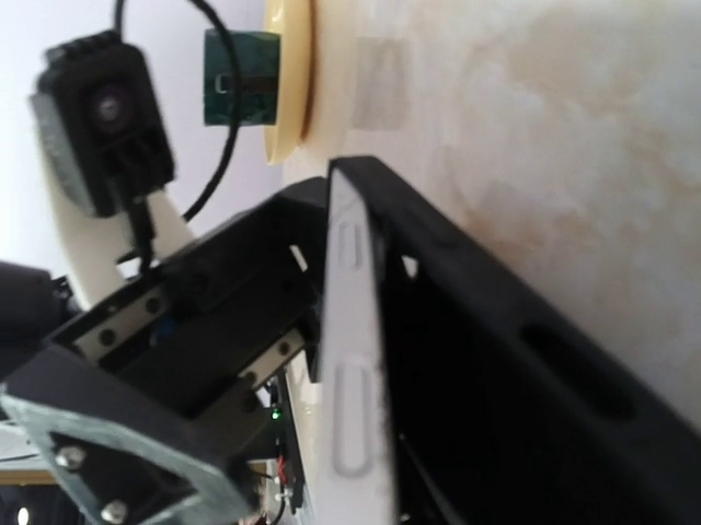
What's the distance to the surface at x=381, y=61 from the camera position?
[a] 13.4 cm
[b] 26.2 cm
b

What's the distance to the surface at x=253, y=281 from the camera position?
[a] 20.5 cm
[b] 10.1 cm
a

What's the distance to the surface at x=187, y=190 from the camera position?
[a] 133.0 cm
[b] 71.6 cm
b

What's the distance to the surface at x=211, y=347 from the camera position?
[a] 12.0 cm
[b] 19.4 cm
b

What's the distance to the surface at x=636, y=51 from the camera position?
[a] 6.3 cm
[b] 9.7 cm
b

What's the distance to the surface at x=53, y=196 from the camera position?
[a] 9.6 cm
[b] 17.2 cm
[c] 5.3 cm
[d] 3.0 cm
b

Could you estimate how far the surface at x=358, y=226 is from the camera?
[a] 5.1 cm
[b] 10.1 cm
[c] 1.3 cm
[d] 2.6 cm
b

